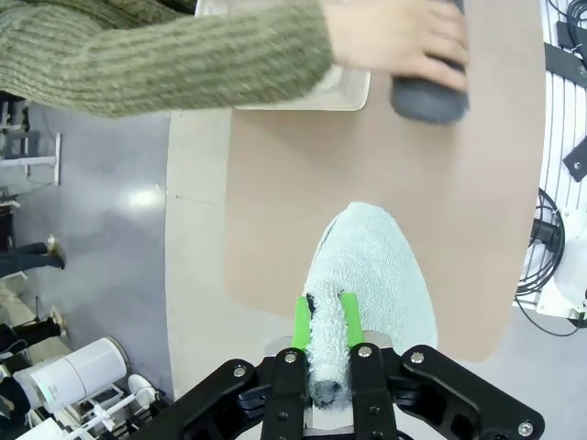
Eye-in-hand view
more distant: the spot at (146, 259) or the table @ (367, 156): spot at (146, 259)
nearer of the spot at (518, 29) and the mint green towel @ (376, 266): mint green towel @ (376, 266)
the spot at (218, 392) range from camera (cm): 9.4
camera range to the spot at (557, 154) (cm): 52.7
estimated depth of the spot at (88, 358) (cm): 222.8
depth at the spot at (490, 419) (cm): 6.8
3D distance between the mint green towel @ (376, 266) and the spot at (88, 358) (cm): 288.2
the spot at (130, 250) depth value (cm): 220.7
